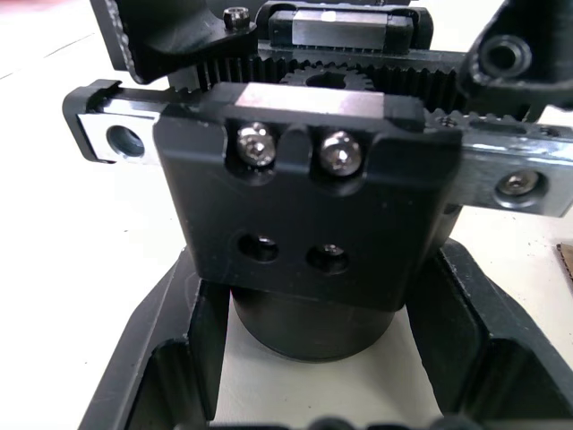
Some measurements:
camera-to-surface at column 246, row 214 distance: 2.2 inches
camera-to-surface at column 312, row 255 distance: 2.3 inches
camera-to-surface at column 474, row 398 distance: 2.5 inches
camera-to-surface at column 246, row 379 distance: 3.4 inches
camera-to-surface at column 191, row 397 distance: 2.5 inches
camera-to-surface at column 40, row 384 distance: 3.3 inches
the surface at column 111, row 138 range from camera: 2.5 inches
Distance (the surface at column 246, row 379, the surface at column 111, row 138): 2.5 inches
